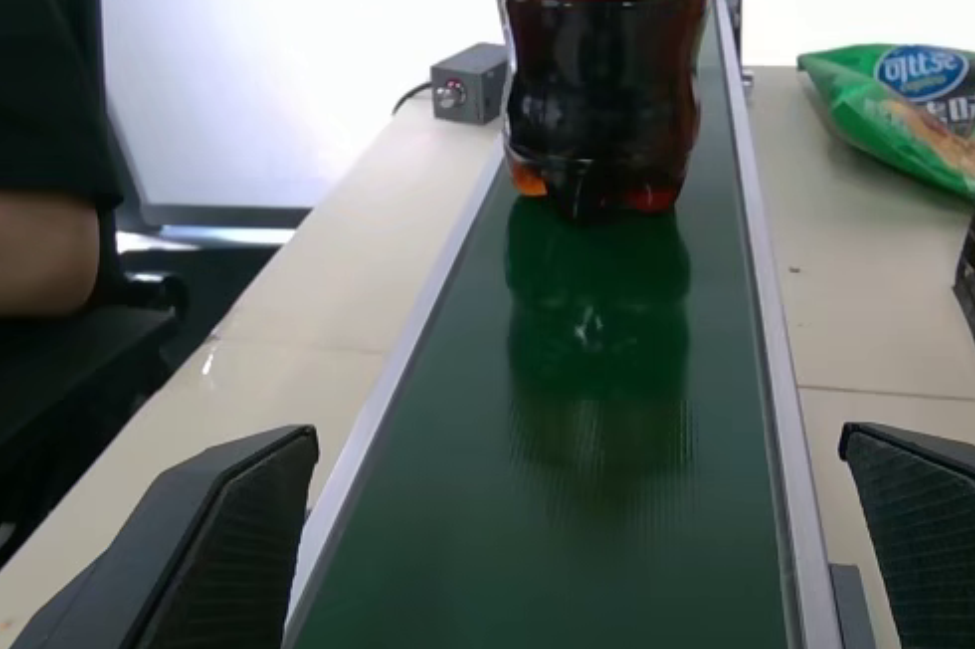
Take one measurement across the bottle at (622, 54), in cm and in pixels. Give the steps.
True span ≈ 5.1 cm
Edges: (510, 54), (697, 54)
Span in the image = 697 − 510 = 187 px
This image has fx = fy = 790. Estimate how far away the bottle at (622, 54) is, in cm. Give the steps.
Distance = focal length × true span ÷ span in the image = 790 × 5.1 ÷ 187 = 21.5 cm
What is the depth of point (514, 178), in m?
0.244
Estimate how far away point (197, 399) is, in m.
0.298
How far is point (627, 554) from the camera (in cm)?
13.4
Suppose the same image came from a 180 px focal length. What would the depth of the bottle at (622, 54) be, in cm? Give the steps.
Distance = focal length × true span ÷ span in the image = 180 × 5.1 ÷ 187 = 4.9 cm
